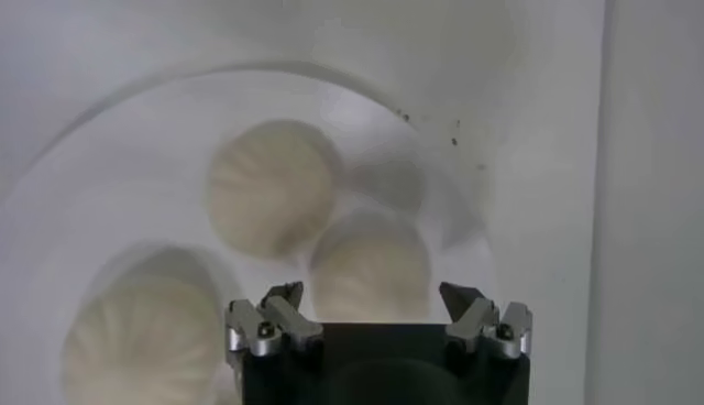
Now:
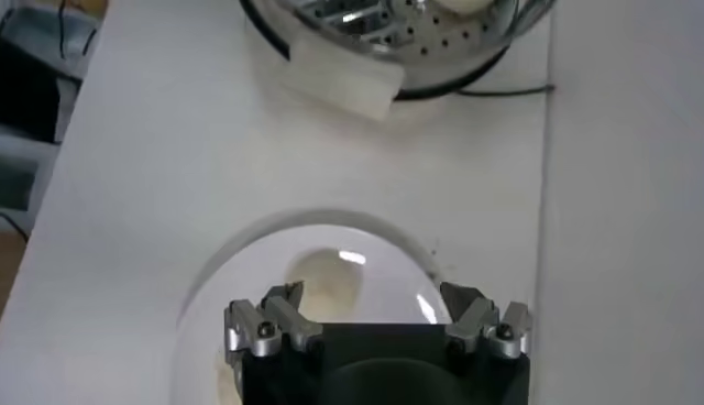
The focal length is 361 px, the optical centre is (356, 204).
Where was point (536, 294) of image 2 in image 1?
[590, 214]
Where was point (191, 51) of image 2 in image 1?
out of view
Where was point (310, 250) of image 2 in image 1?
[248, 127]
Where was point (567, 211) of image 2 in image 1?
[630, 100]
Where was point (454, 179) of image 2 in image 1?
[481, 38]
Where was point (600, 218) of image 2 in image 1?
[671, 112]
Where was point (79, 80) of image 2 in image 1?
out of view
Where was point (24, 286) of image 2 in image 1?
out of view
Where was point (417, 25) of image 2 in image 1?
out of view
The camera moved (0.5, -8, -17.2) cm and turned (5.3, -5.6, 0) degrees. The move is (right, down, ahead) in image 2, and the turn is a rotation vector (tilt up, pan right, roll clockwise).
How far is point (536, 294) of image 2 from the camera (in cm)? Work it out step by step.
In image 1: (590, 214)
Lens distortion: small
Without the rotation = (590, 214) rotated by (-5.3, 5.6, 0) degrees = (646, 250)
Parallax in x = 646 − 536 = 110 px
Pixels from centre = 646 − 356 = 290 px
Depth = (focal length × move right − pixels from centre × move ahead) / parallax = (361 × 0.5 − 290 × (-17.2)) / 110 = (180.5 − (-4988)) / 110 = 5168.5 / 110 = 47.0 cm
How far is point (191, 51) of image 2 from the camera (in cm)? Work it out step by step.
In image 1: out of view, so can't triangulate
Depth ≈ 44.0 cm
